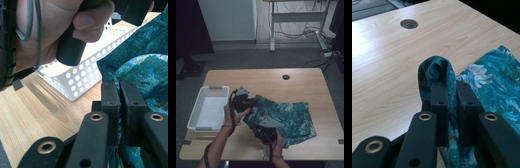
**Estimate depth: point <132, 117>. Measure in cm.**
I'd estimate 7.2 cm.

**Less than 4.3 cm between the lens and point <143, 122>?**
nope

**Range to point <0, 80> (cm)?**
The depth is 13.0 cm.

